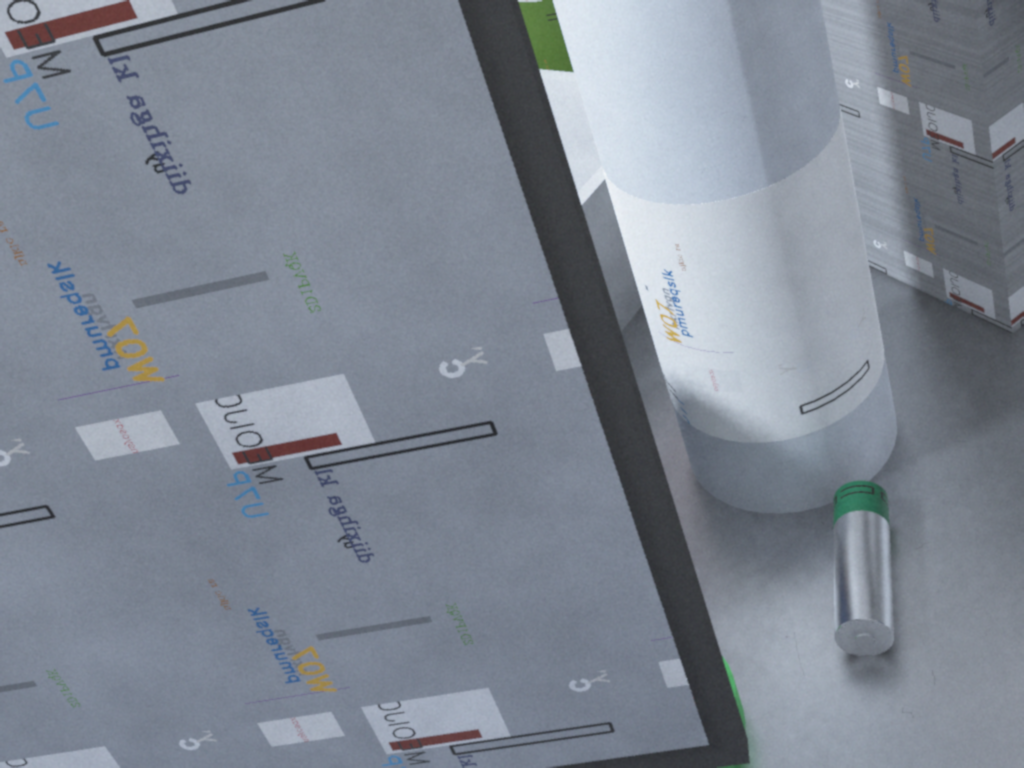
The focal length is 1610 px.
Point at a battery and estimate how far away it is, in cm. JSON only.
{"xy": [862, 569], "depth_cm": 58.8}
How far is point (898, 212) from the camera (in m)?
0.706
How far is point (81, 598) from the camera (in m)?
0.400
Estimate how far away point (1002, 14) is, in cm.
60.2
